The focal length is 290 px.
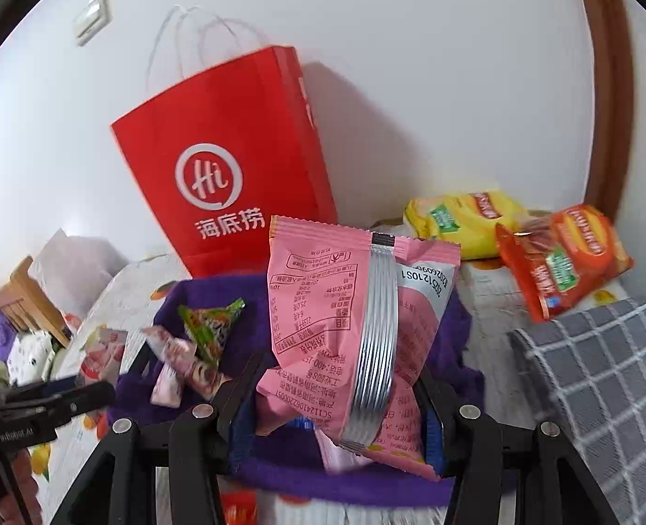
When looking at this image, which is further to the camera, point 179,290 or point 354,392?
point 179,290

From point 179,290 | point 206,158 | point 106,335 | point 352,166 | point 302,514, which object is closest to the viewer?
point 302,514

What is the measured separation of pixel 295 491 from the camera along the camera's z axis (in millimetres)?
152

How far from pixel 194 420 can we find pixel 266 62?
27.6 centimetres

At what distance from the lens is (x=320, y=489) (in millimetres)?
141

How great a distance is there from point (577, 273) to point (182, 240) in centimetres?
48.3

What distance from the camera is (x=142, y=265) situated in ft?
1.705

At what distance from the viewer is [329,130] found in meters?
0.370

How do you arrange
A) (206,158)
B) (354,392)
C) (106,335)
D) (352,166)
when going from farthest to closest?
(352,166) → (206,158) → (106,335) → (354,392)

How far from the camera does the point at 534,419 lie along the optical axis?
151 mm

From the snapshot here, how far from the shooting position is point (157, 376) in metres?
0.261

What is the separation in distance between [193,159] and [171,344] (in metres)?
0.198

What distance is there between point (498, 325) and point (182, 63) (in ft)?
1.703

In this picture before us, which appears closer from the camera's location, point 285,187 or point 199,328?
point 199,328

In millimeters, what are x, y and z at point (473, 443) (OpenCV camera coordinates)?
(39, 46, 56)

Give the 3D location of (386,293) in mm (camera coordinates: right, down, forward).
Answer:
(19, 9, 84)

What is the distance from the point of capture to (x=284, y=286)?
9.6cm

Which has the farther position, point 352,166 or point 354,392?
point 352,166

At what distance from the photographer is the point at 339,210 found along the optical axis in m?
0.442

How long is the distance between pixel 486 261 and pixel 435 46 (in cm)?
29.1

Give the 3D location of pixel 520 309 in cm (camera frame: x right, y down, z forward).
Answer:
(20.2, 4.5, 24.0)

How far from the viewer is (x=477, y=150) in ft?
1.168

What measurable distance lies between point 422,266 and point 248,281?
0.871ft
